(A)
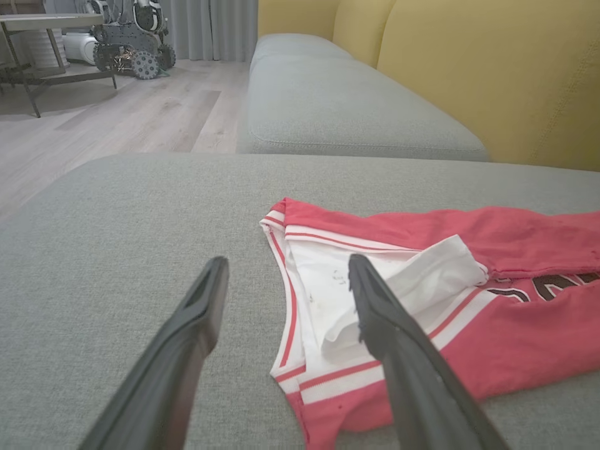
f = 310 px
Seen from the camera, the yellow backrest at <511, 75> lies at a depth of 697 millimetres.
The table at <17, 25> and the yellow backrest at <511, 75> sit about 2044 millimetres from each other.
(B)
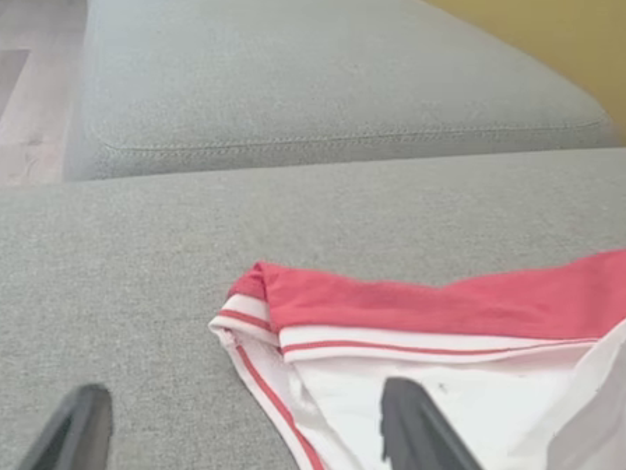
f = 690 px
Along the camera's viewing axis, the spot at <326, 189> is 438 millimetres out.
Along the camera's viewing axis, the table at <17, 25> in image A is 1364 millimetres out.
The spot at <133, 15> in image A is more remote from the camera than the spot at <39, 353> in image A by 2156 millimetres.
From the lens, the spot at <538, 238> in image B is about 376 millimetres away.
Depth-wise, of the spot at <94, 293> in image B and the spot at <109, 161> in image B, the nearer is the spot at <94, 293> in image B.
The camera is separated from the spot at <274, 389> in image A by 183 millimetres.
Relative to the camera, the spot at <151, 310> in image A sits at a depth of 216 millimetres.
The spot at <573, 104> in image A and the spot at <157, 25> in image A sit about 2821 millimetres from each other.
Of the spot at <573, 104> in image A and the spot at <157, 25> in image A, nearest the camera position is the spot at <573, 104> in image A.
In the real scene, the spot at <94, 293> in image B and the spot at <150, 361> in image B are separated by 63 millimetres, point to point.
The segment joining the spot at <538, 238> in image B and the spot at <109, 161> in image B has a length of 398 millimetres.
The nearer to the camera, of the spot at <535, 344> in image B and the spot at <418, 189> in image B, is the spot at <535, 344> in image B.
